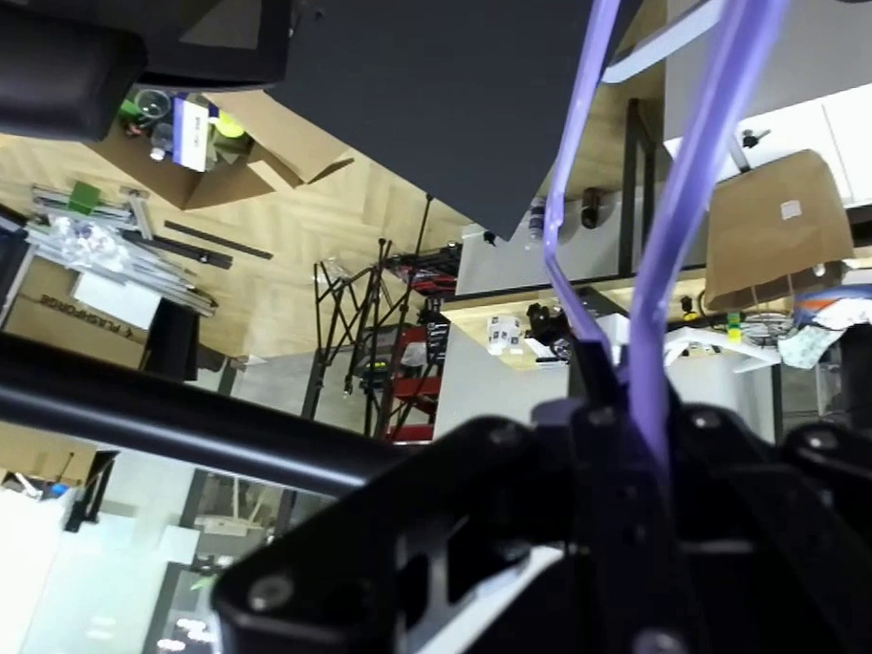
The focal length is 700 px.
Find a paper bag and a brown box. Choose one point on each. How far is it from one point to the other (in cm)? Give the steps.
Paper bag: at (779, 227), depth: about 144.4 cm
Brown box: at (308, 153), depth: about 202.4 cm
Difference in the image plane: about 115.3 cm
Depth difference = 202.4 - 144.4 = 58.0 cm
Distance = sqrt(difference in the image plane^2 + depth difference^2) = sqrt(115.3^2 + 58.0^2) = 129.1 cm
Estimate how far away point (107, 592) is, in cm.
417.7
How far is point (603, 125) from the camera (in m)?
2.36
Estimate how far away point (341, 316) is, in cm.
391.7
